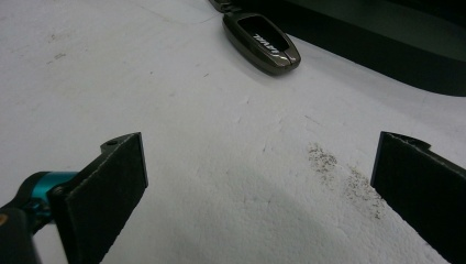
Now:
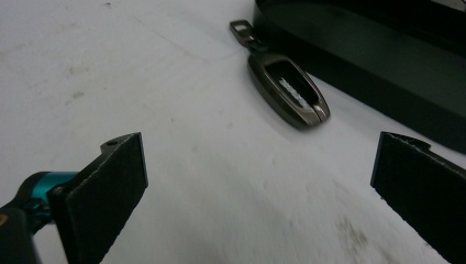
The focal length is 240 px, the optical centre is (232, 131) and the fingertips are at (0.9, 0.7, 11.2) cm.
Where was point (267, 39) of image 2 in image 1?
[241, 3]
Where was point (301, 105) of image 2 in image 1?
[274, 52]
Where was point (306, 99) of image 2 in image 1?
[277, 48]
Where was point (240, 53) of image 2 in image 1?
[216, 18]
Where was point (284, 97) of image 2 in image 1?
[257, 46]
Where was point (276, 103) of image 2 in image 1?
[250, 53]
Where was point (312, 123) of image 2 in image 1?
[284, 67]
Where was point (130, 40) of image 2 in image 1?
[111, 10]
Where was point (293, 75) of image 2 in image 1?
[266, 29]
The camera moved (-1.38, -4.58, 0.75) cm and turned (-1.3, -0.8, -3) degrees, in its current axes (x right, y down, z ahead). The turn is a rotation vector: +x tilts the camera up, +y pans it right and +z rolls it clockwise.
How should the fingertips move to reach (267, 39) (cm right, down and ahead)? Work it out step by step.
Same point in image 1: (241, 3)
Lens distortion: small
Corrected for the turn = (241, 3) rotated by (1.3, 0.8, 3) degrees = (251, -3)
Disparity in y = -3 - 39 = -42 px
Pixels from centre = -3 - 131 = -134 px
Depth = (focal length * move down - pixels from centre * move ahead) / disparity = (240 * (-4.58) - (-134) * 0.75) / (-42) = (-1099.2 - (-100.5)) / (-42) = -998.7 / (-42) = 23.8 cm
Right of the camera = (x - centre x) * depth / focal length = (267 - 232) * 23.8 / 240 = 3.5 cm
Down from the camera = (y - centre y) * depth / focal length = (39 - 131) * 23.8 / 240 = -9.1 cm
From the fingertips = (right, down, depth) - fingertips = (3.5, -9.1, 23.8) - (0.9, 0.7, 11.2) = (2.6, -9.8, 12.6) cm
Between the fingers? no
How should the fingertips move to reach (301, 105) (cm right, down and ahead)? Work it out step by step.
Same point in image 1: (274, 52)
Lens distortion: small
Corrected for the turn = (274, 52) rotated by (1.3, 0.8, 3) degrees = (282, 48)
Disparity in y = 48 - 105 = -57 px
Pixels from centre = 48 - 131 = -83 px
Depth = (focal length * move down - pixels from centre * move ahead) / disparity = (240 * (-4.58) - (-83) * 0.75) / (-57) = (-1099.2 - (-62.25)) / (-57) = -1036.95 / (-57) = 18.2 cm
Right of the camera = (x - centre x) * depth / focal length = (301 - 232) * 18.2 / 240 = 5.2 cm
Down from the camera = (y - centre y) * depth / focal length = (105 - 131) * 18.2 / 240 = -2.0 cm
From the fingertips = (right, down, depth) - fingertips = (5.2, -2.0, 18.2) - (0.9, 0.7, 11.2) = (4.3, -2.7, 7.0) cm
Between the fingers? no
